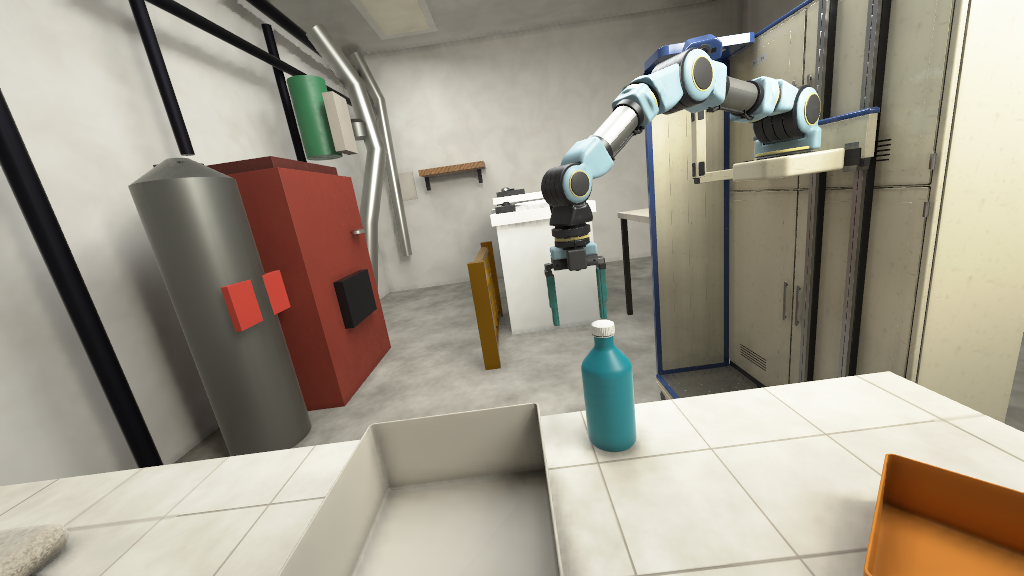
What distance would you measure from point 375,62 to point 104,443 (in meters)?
4.457

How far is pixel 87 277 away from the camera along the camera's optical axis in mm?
1563

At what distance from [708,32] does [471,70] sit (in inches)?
113.86

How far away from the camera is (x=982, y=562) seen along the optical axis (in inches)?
17.88

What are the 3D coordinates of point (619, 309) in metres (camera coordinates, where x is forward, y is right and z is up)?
(3.099, 0.915, -0.183)

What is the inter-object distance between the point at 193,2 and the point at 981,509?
388.9cm

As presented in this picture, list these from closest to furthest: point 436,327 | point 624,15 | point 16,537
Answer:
point 16,537, point 436,327, point 624,15

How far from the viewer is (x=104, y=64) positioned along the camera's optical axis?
1.751m

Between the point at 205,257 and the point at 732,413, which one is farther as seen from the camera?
the point at 205,257

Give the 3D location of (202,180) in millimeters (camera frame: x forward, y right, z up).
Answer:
(1496, -1272, 442)

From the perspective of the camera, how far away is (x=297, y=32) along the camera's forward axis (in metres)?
3.160

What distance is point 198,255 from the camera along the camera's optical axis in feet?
4.944

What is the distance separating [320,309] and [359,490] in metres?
1.642

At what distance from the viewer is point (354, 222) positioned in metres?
2.610

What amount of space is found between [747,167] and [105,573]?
5.240ft

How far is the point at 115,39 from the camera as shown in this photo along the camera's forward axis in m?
1.820

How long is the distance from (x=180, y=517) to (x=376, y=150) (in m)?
3.260

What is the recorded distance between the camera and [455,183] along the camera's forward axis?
477.1cm

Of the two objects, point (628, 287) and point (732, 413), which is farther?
point (628, 287)

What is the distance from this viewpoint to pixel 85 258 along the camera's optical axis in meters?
1.565

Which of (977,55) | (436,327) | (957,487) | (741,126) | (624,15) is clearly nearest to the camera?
(957,487)

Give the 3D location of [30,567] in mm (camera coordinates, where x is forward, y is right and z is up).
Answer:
(631, -835, -485)
